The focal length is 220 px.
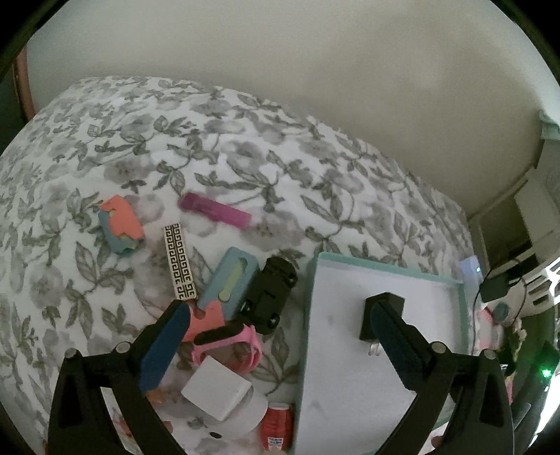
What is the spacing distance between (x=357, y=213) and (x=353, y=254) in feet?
0.21

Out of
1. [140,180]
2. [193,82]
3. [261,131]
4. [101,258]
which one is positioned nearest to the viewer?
[101,258]

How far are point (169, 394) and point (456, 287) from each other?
427 mm

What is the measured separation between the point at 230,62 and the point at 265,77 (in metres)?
0.09

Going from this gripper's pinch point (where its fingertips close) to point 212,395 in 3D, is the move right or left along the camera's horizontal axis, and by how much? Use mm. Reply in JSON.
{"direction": "left", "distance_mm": 47}

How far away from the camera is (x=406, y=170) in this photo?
397 millimetres

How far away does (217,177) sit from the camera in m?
0.25

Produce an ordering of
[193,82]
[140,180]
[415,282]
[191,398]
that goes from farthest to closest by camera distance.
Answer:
[193,82]
[415,282]
[140,180]
[191,398]

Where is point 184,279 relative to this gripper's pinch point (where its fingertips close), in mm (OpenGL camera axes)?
(-85, -1, -49)

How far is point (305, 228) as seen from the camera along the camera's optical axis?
25.5 cm

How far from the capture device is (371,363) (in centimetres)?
19.8

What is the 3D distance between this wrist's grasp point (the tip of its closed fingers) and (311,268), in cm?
8.9

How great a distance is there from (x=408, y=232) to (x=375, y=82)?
11.93 inches

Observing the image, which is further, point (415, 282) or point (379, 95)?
point (379, 95)

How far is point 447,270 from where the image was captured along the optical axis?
0.996 ft

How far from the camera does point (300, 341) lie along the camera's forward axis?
0.20m

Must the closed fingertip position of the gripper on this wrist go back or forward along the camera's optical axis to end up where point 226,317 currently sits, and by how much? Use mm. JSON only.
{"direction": "forward", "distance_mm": 42}

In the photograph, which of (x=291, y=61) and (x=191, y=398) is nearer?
(x=191, y=398)

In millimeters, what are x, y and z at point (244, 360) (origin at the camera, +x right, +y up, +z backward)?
(-32, -111, -175)

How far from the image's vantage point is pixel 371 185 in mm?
329

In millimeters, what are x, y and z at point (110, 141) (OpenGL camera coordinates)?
(-270, 159, -238)

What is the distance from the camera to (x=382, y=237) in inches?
11.21

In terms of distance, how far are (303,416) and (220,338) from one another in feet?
0.40

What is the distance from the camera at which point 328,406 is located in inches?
6.59

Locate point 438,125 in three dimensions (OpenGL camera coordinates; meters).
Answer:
(0.354, 0.257, -0.328)

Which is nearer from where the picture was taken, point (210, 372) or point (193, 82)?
point (210, 372)

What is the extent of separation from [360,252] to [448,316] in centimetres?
20.7
